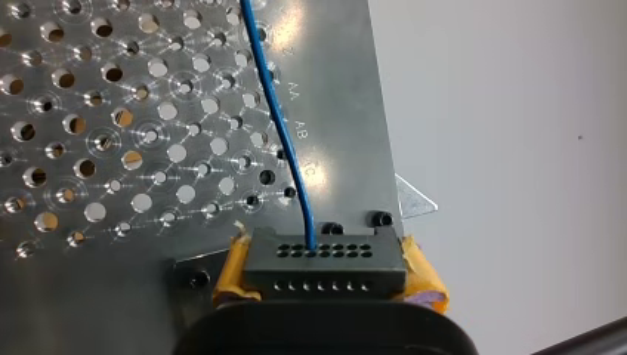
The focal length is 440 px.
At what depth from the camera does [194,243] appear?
0.22m

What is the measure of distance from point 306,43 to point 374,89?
44 millimetres

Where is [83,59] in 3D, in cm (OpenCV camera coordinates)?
(-10.2, -5.7, 19.7)

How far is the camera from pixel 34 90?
7.56 inches

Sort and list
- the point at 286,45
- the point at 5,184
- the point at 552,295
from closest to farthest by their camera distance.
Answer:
1. the point at 5,184
2. the point at 286,45
3. the point at 552,295

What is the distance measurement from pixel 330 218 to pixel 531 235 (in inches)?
7.23

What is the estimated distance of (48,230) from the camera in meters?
0.20

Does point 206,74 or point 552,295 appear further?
point 552,295

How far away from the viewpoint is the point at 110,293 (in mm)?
205

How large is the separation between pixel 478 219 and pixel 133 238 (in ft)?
0.75

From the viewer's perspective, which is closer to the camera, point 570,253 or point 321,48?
point 321,48

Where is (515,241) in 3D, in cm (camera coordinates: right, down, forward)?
(14.8, 3.8, 33.0)

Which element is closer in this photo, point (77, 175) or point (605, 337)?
point (77, 175)

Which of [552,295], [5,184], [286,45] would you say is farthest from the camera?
[552,295]

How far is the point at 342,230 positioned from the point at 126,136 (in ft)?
0.38

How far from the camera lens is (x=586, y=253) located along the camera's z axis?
1.164ft

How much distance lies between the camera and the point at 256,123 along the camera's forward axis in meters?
0.22

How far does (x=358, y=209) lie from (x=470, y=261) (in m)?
0.12

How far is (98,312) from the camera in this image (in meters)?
0.20

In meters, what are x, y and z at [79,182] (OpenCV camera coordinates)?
(-0.105, -0.003, 0.199)

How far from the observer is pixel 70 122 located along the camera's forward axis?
197 mm

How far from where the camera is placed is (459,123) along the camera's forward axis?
1.015 ft
